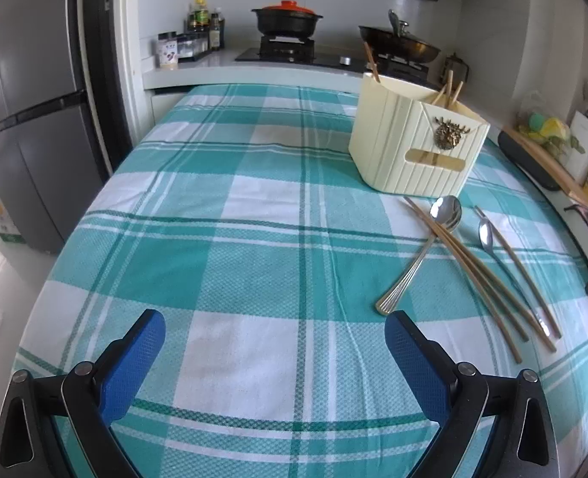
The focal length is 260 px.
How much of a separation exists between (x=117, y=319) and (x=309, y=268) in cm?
16.3

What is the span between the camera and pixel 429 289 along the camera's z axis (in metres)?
0.221

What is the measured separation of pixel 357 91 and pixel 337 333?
2.118 ft

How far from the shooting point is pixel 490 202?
351 millimetres

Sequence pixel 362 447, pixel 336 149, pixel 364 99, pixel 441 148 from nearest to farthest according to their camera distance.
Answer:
1. pixel 362 447
2. pixel 441 148
3. pixel 364 99
4. pixel 336 149

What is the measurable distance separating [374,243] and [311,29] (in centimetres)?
85.3

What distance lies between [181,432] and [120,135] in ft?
2.459

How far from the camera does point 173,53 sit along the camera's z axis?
1.802 feet

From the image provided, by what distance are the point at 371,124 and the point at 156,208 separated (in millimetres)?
267

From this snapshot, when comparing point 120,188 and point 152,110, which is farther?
point 152,110

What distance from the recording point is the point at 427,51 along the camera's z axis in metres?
0.660

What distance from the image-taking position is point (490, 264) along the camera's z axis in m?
0.252

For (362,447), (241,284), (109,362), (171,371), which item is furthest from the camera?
(241,284)

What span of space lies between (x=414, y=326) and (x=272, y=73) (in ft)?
2.189

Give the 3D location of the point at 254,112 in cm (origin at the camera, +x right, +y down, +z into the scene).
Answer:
(-7.3, -24.6, 46.5)

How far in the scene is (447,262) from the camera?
9.67 inches

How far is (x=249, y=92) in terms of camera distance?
0.551 meters

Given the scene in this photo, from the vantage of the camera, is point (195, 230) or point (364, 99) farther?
point (364, 99)

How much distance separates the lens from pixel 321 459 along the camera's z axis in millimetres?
119

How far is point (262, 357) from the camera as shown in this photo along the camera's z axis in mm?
165

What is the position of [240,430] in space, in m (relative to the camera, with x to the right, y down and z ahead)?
(-0.030, 0.117, 0.127)

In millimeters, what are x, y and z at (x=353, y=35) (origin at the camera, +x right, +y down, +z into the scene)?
(296, -924, 921)

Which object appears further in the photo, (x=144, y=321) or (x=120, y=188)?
(x=120, y=188)
